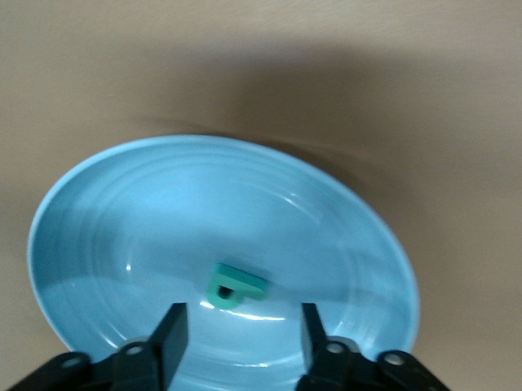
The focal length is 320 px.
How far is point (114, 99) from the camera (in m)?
0.146
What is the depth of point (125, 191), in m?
0.157
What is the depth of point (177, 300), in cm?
19.2
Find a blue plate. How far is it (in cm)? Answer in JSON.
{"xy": [133, 231], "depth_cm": 17.2}
